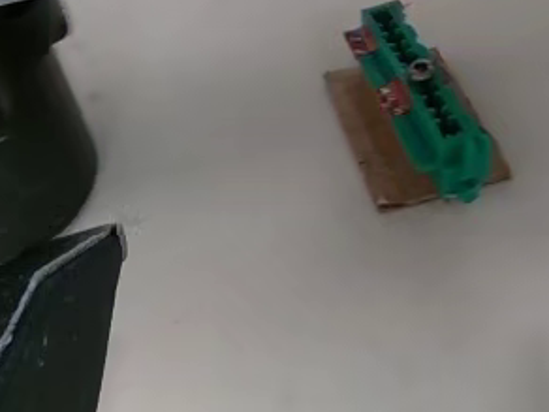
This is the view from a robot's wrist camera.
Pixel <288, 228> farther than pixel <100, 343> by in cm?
~4.9 centimetres
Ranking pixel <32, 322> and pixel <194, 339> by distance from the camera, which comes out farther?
pixel <194, 339>
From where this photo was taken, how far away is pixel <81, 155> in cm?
~15.1 centimetres
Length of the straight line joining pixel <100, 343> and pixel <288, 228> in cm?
~5.7 centimetres
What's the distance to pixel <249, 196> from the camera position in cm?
~15.2 centimetres
